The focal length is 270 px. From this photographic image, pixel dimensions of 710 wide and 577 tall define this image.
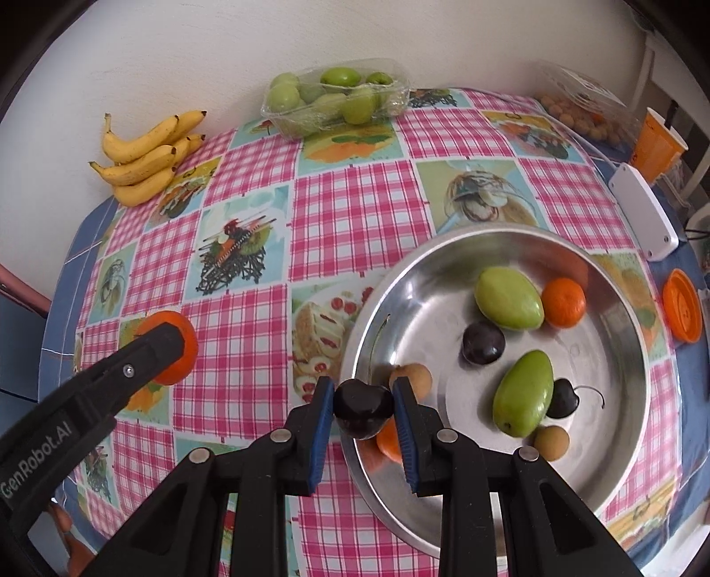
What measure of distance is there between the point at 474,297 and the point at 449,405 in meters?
0.080

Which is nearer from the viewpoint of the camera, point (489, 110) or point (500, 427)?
point (500, 427)

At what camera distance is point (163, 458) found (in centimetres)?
18.1

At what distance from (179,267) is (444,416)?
29.6 centimetres

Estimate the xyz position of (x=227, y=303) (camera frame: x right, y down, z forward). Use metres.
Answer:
(-0.118, -0.008, 0.223)

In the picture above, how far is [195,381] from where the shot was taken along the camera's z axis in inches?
8.01

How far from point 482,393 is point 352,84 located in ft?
1.213

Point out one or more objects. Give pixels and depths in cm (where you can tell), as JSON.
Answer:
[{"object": "white box", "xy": [644, 213]}, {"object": "orange cup", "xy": [657, 144]}, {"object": "orange lid", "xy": [682, 306]}, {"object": "bowl", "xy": [621, 306]}, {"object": "dark cherry", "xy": [363, 411], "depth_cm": 10.9}, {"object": "dark plum", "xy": [483, 343], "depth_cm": 15.9}]

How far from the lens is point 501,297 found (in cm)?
15.6

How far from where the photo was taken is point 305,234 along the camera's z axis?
236mm

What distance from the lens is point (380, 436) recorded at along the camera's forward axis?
5.77 inches

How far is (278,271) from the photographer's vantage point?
226 millimetres

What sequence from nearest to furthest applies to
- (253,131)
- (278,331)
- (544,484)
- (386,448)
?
(544,484)
(386,448)
(278,331)
(253,131)

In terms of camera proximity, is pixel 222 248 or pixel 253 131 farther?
pixel 253 131

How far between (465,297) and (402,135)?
20.7 cm

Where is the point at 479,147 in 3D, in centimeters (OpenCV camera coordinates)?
(13.3, -18.5, 24.2)

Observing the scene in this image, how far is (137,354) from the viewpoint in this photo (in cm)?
8.1

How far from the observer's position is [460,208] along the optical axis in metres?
0.220
